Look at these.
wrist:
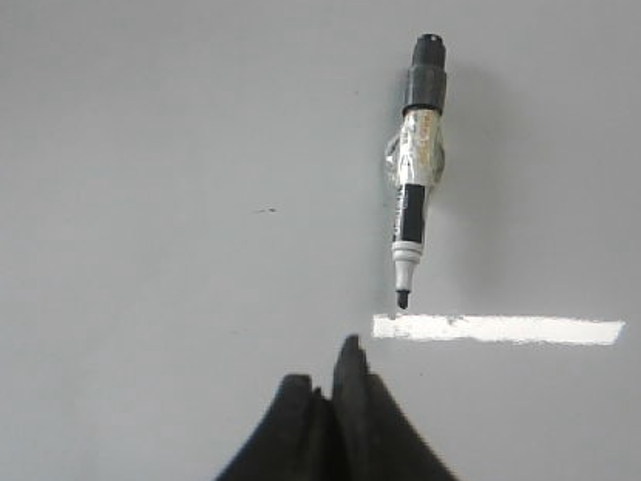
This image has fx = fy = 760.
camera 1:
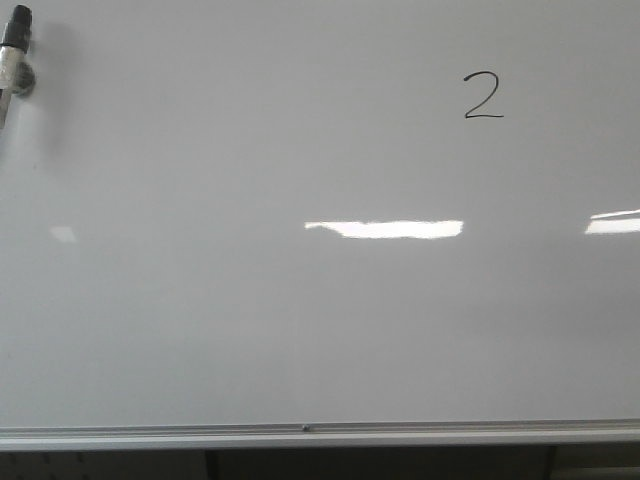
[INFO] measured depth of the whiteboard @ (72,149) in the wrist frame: 15.3 inches.
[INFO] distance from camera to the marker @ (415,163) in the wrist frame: 14.1 inches.
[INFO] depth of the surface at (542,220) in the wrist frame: 14.9 inches.
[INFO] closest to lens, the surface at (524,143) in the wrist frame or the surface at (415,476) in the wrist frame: The surface at (415,476) in the wrist frame.
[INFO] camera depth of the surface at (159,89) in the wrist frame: 15.5 inches.
